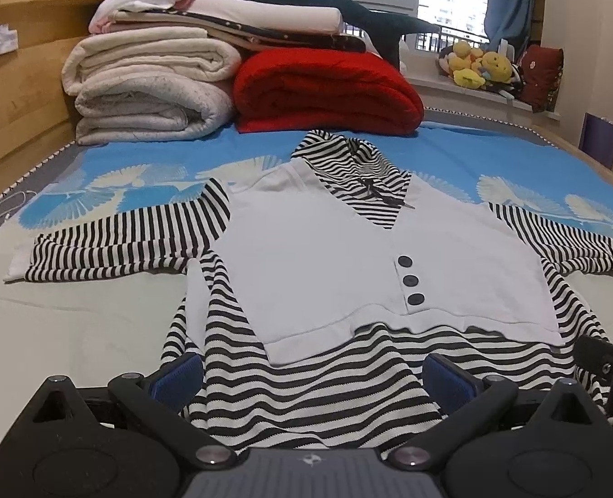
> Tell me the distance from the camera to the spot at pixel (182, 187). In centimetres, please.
63.9 cm
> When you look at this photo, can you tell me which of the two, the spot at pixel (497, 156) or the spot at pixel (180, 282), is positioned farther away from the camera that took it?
The spot at pixel (497, 156)
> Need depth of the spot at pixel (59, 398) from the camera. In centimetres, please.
7.1 cm
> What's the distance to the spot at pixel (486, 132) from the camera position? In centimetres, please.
113.3 cm
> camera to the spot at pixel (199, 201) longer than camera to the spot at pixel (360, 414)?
Yes
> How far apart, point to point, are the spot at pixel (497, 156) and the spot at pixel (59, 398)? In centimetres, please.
113.3 cm
